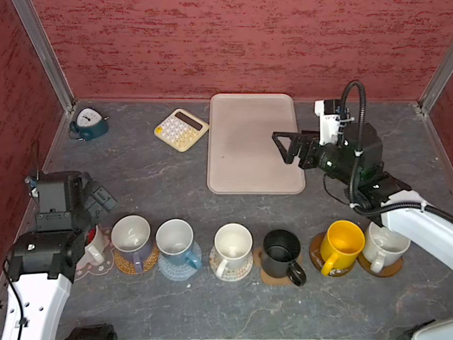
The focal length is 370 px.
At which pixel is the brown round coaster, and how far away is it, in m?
(388, 271), 0.869 m
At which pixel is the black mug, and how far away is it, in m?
(280, 248), 0.901 m
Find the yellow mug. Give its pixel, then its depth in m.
(341, 243), 0.900 m
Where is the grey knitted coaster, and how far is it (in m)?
(184, 272), 0.883 m
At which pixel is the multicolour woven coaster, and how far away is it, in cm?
(231, 273), 87.5 cm
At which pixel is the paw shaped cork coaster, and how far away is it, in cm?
(267, 281), 87.1 cm
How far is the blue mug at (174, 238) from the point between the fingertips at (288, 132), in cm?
36.3
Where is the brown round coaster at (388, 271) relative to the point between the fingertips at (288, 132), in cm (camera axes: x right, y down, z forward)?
23.7, 32.2, 2.9
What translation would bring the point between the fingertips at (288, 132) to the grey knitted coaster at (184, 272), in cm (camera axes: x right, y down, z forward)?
-23.7, 32.7, 4.2
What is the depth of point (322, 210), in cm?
99.1
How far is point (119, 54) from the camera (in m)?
1.127
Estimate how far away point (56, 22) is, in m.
1.052
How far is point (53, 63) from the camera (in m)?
1.137
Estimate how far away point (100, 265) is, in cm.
88.6
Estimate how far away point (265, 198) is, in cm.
101.4
